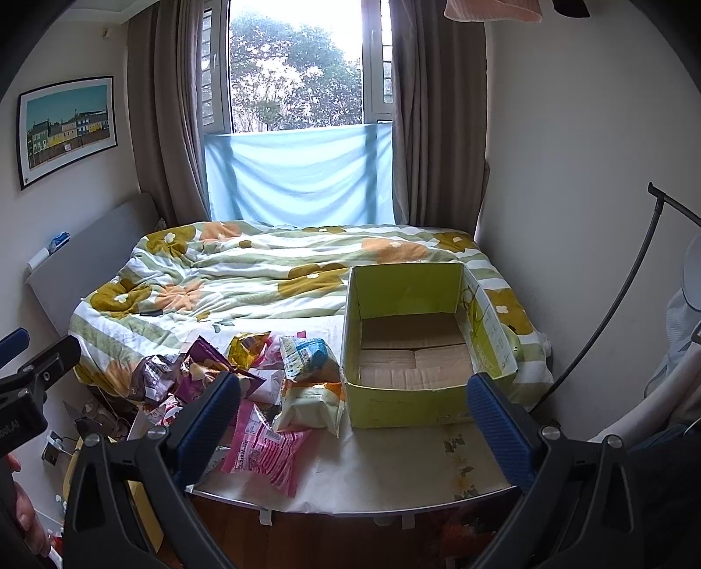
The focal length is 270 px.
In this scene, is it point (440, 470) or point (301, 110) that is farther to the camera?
point (301, 110)

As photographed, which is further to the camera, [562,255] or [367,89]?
[367,89]

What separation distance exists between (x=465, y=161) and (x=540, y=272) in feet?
2.61

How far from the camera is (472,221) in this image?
1.47 meters

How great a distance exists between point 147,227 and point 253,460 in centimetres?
156.8

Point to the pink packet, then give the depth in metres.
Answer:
(263,451), 0.330 metres

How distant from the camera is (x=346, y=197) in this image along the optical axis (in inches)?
62.34

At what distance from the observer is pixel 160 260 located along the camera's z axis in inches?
41.56

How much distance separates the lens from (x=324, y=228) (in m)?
1.42

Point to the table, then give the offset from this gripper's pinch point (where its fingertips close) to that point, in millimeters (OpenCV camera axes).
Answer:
[394,473], offset (60, 207, 183)

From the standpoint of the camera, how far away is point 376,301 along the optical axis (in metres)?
0.57

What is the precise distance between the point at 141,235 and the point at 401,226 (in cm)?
151.0

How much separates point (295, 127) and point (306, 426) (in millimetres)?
1583

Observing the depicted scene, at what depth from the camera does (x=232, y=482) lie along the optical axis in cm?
30.6

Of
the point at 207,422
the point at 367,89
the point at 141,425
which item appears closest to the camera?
the point at 207,422

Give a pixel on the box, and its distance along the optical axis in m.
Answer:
(408,407), 0.324 m

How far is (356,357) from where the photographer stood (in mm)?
459

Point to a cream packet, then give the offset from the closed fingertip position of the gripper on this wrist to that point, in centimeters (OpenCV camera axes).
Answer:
(311, 407), offset (-5.9, 12.6, 24.4)

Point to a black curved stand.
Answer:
(610, 314)

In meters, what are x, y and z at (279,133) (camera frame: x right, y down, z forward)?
(-0.424, -0.982, 1.340)

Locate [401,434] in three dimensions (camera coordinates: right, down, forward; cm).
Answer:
(7.6, 20.6, 36.3)

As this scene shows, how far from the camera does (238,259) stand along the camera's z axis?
1.11 meters
